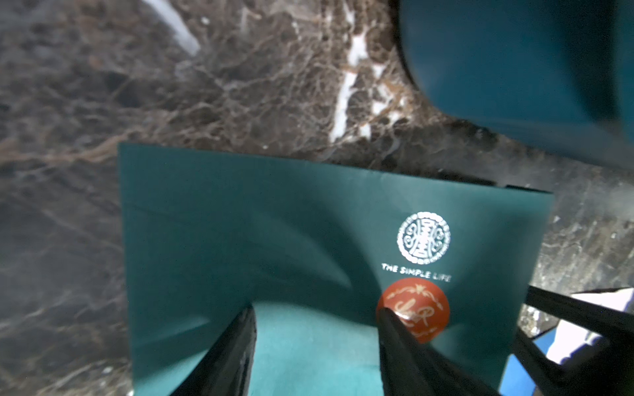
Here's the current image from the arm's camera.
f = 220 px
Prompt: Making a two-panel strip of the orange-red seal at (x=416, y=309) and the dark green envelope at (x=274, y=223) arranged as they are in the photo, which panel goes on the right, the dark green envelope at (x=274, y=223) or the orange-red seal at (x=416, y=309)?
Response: the orange-red seal

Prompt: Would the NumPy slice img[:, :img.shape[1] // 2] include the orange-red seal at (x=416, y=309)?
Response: no

